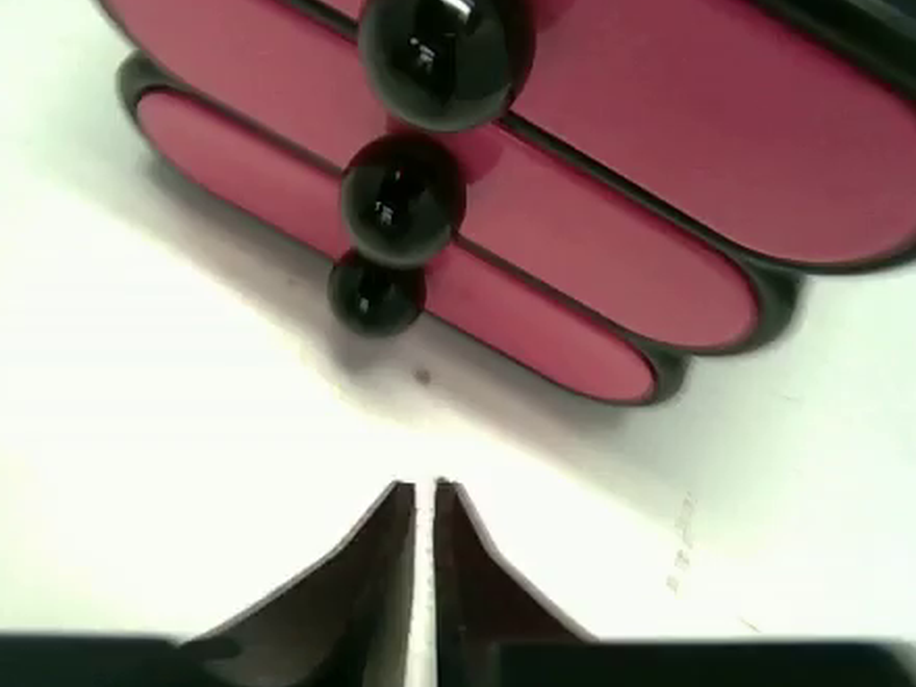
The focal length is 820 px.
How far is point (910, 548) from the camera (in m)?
0.304
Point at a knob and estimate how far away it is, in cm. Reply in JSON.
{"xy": [446, 26], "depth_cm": 12.9}
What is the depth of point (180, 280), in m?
0.274
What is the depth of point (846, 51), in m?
0.118
